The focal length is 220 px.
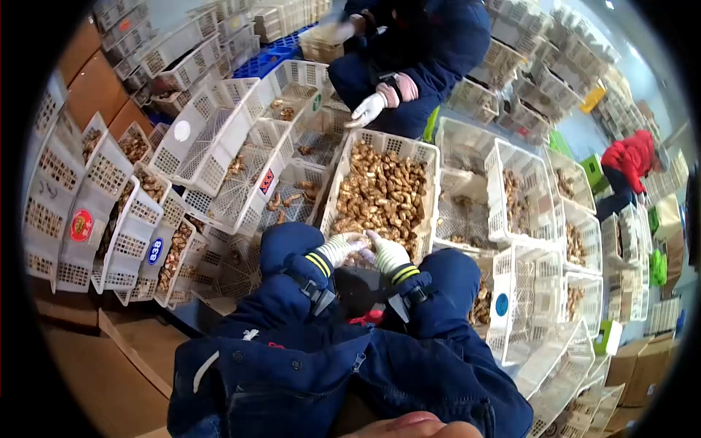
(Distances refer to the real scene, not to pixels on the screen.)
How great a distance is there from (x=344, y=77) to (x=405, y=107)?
352mm

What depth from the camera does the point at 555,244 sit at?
2.348 ft

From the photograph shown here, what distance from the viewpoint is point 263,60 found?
132.1 centimetres

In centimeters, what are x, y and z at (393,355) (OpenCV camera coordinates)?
(4.2, 18.8, 25.9)

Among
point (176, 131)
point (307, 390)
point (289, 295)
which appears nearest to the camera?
point (307, 390)

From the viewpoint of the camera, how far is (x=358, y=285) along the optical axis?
0.91 meters

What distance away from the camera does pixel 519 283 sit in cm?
80.3

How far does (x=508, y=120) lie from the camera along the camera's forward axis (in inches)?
49.77

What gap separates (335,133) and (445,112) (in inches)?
33.61

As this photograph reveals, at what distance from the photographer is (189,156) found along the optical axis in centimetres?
76.0

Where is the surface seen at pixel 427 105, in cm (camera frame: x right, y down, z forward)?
(24.1, -41.0, 73.0)

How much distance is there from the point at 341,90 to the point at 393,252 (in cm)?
75.3

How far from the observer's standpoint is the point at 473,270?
0.52 metres

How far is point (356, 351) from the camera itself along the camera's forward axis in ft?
0.75

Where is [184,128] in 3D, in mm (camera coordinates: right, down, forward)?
(-791, -392, 701)

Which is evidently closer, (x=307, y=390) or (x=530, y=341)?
(x=307, y=390)

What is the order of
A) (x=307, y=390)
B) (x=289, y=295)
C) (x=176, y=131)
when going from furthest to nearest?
1. (x=176, y=131)
2. (x=289, y=295)
3. (x=307, y=390)

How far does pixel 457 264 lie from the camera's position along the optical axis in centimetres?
50.3

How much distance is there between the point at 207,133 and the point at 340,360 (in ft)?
3.43

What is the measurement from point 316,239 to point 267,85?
3.223 feet

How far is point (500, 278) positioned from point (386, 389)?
2.571 ft

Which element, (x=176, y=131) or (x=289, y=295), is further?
(x=176, y=131)

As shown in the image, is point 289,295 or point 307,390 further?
point 289,295
